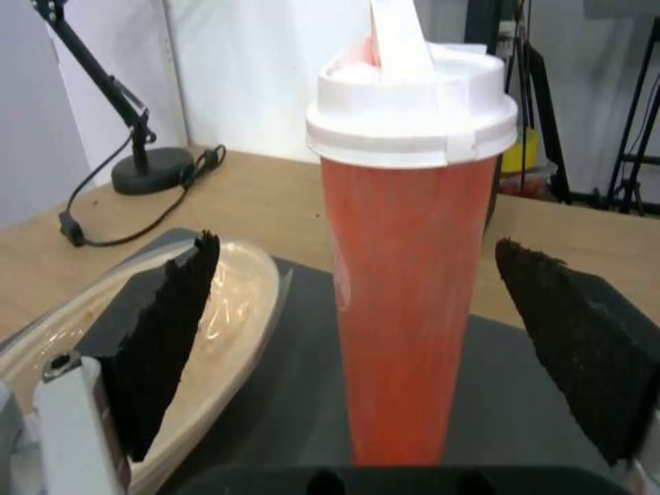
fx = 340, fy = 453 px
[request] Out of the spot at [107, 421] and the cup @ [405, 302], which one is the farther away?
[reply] The cup @ [405, 302].
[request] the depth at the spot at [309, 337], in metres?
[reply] That's 0.312 metres.
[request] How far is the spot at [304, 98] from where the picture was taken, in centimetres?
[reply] 64.0 centimetres or so.
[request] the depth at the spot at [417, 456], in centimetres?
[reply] Its depth is about 17.8 centimetres.
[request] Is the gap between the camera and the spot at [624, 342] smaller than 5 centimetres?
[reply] No.
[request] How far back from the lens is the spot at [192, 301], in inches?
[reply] I'd say 4.0 inches.
